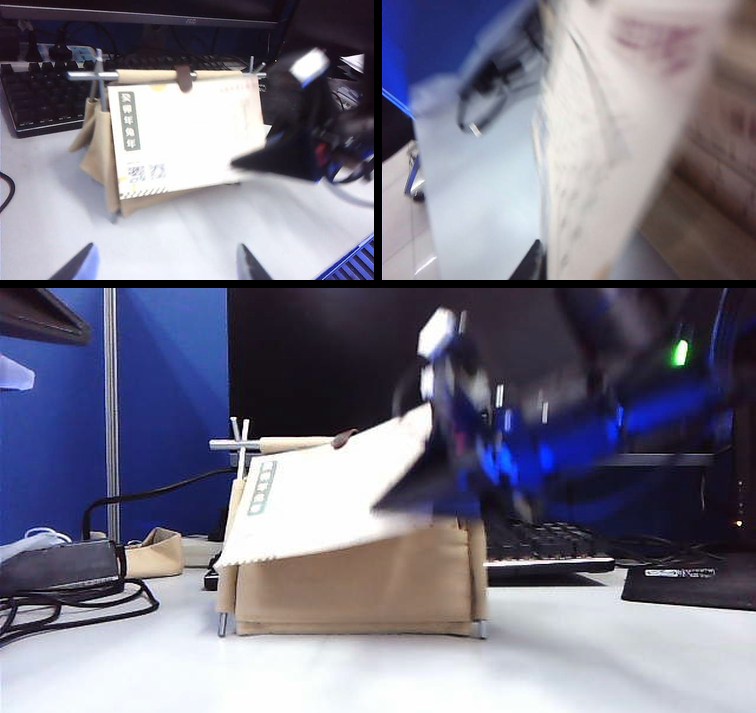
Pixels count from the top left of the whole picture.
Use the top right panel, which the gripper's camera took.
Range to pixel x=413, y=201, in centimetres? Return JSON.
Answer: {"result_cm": 171.1}
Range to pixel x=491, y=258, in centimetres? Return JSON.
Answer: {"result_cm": 22.4}
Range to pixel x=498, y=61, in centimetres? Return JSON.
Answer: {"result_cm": 40.5}
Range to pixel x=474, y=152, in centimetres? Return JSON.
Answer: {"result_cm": 32.2}
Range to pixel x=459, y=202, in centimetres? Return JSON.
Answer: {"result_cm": 28.2}
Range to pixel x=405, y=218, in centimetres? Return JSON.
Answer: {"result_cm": 164.9}
